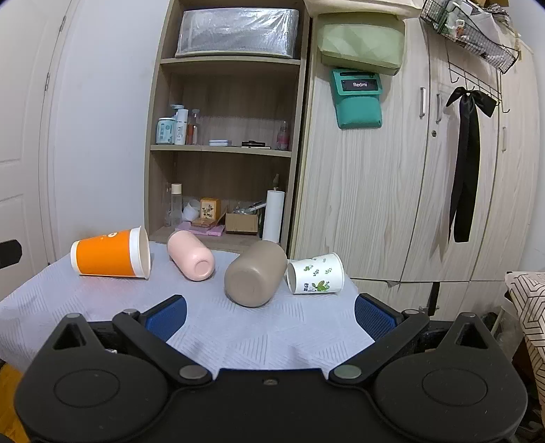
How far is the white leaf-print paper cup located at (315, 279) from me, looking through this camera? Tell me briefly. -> Approximately 39.7 cm.
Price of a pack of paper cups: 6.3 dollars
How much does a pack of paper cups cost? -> 6.3 dollars
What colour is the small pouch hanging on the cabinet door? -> Teal green
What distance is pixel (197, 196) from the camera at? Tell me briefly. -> The depth is 105.9 cm.
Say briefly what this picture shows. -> Several cups lie on their sides on a cloth-covered table in front of a gripper, with shelves and cabinets behind.
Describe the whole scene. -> A black gripper with blue pads reaches over a table covered in a pale cloth, where four cups lie on their sides. Behind the table are open wooden shelves holding bottles, boxes and other household items. To the right are pale wood-grain cabinet doors with bags and a black strap hanging on them, and there is a white door on the left.
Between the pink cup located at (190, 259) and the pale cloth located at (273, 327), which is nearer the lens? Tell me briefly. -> The pale cloth sits closer.
